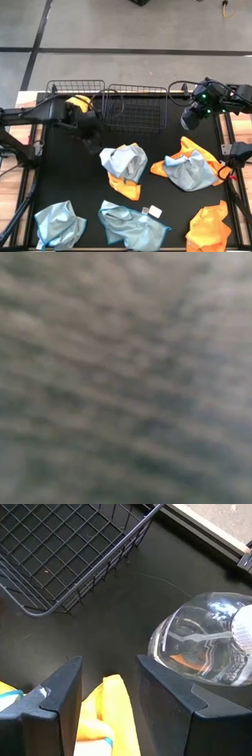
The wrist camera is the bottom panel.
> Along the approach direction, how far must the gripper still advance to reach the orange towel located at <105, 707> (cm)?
It's 15.8 centimetres.
